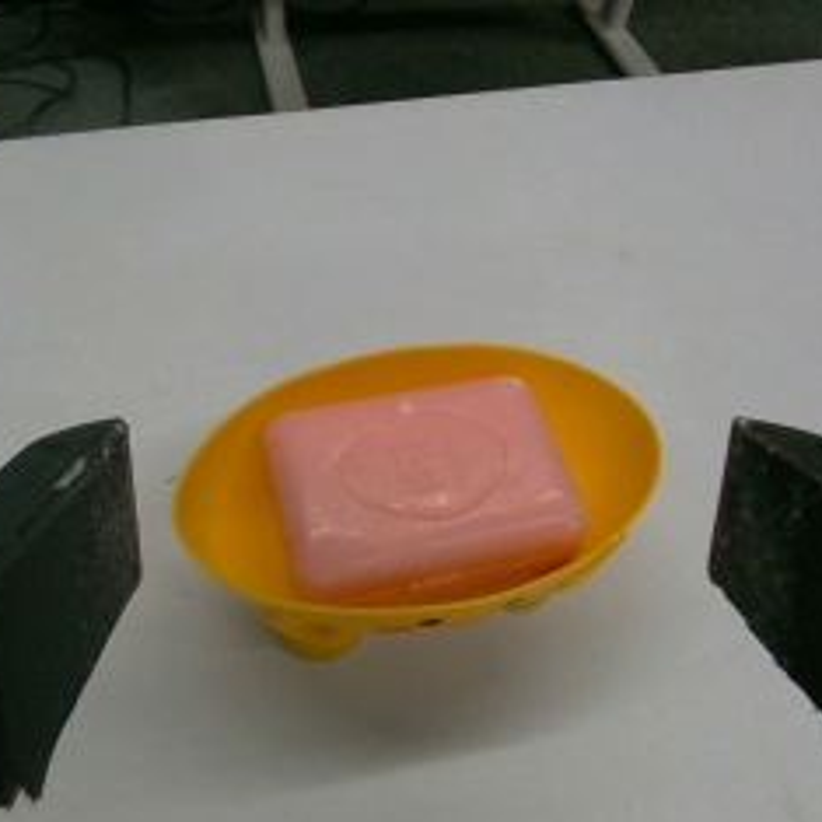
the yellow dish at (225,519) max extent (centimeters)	12.6
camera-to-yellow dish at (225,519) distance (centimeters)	19.7
